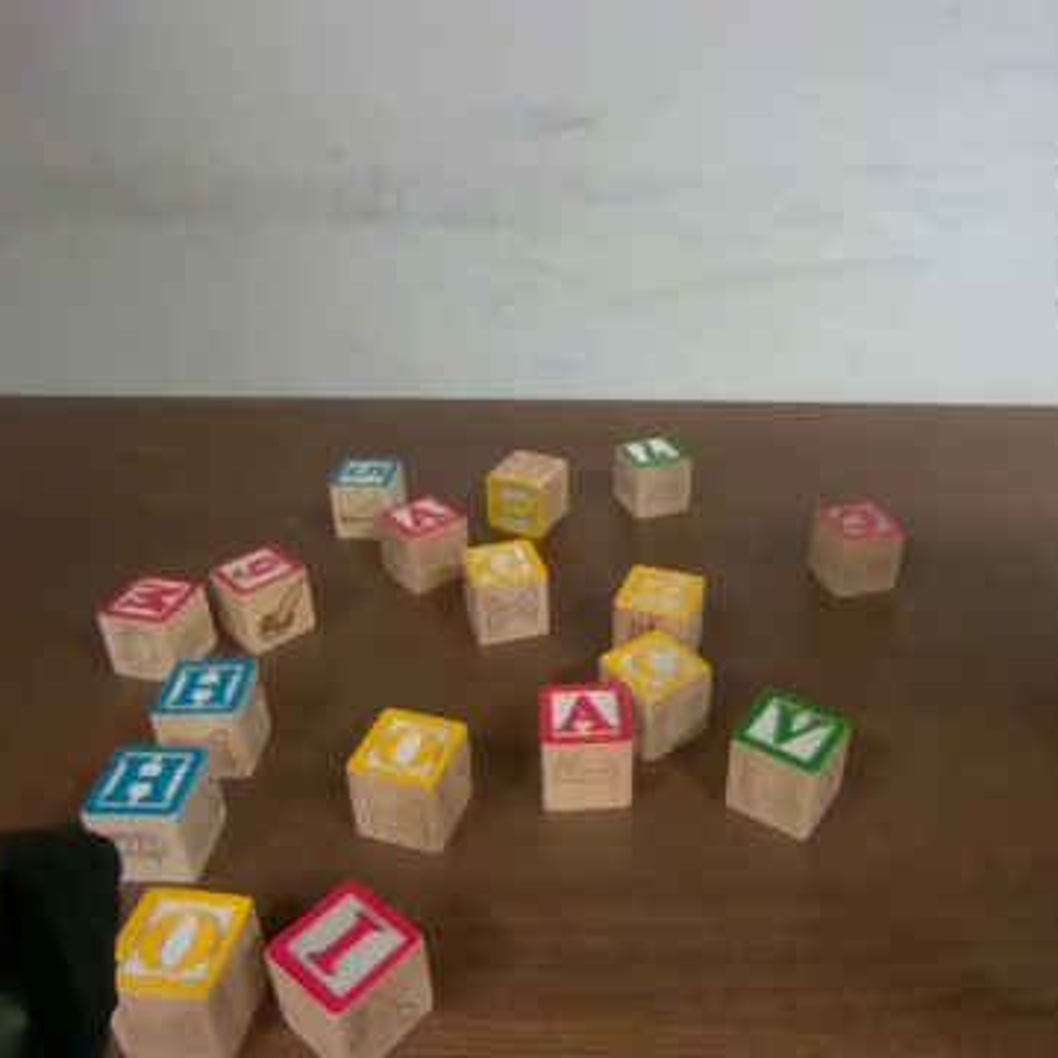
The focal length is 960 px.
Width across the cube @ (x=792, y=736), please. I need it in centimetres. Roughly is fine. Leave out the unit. 4
